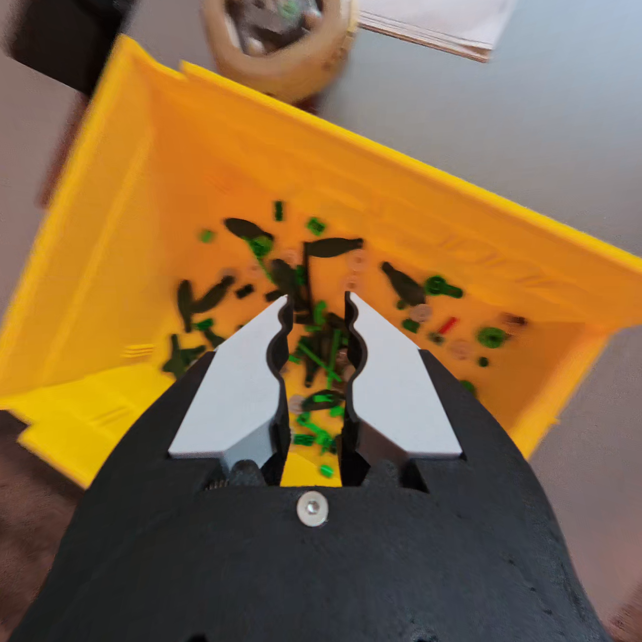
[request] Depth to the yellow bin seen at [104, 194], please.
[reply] Roughly 15.3 centimeters.
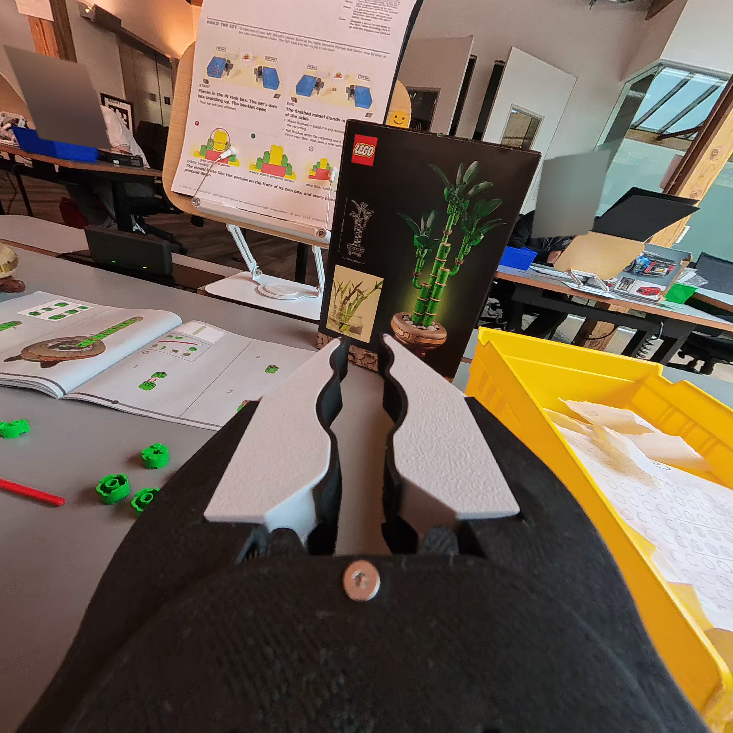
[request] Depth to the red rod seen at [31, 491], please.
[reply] Roughly 19.2 centimeters.
